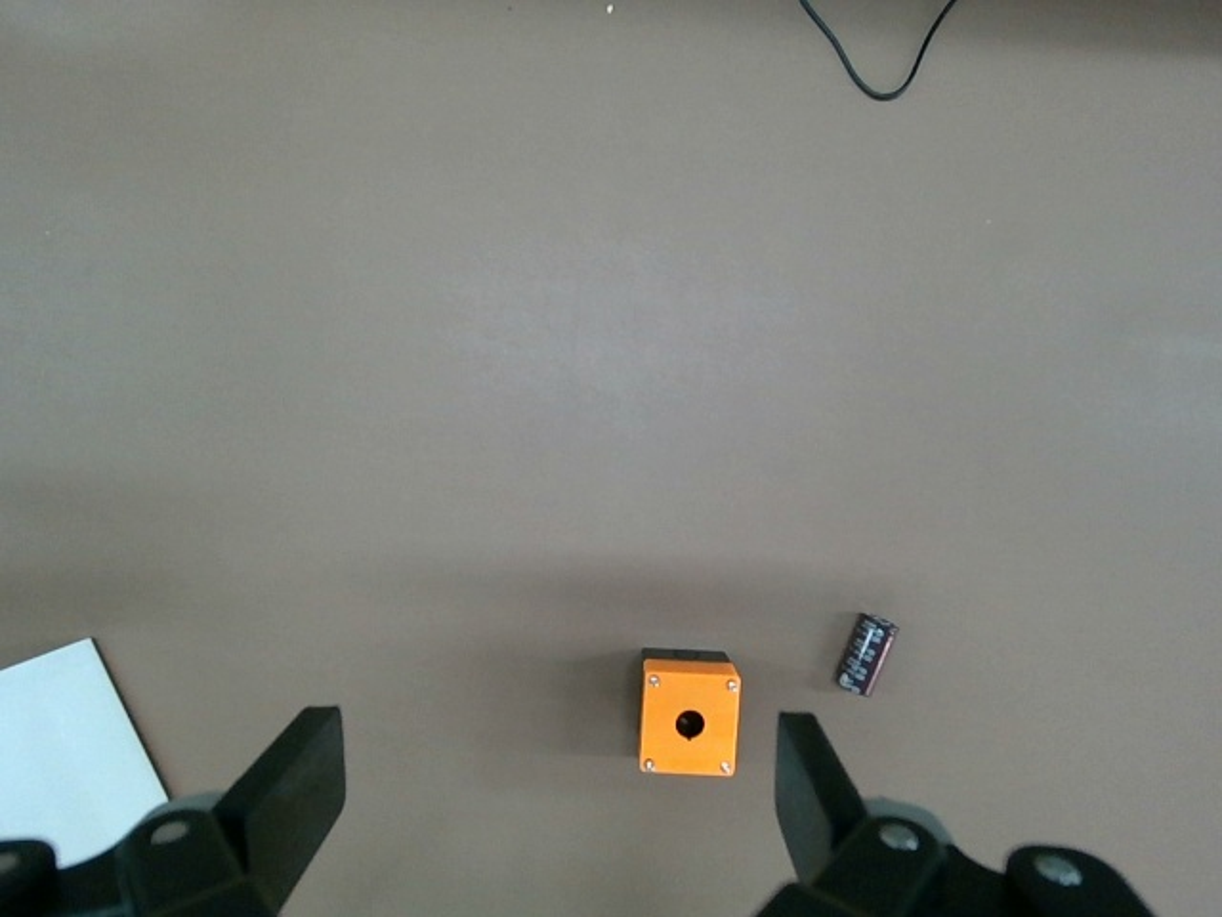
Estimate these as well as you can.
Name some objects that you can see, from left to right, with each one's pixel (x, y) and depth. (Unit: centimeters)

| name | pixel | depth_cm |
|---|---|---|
| white rectangular board | [77, 774] | 54.7 |
| orange box | [690, 700] | 55.6 |
| black battery | [871, 639] | 59.3 |

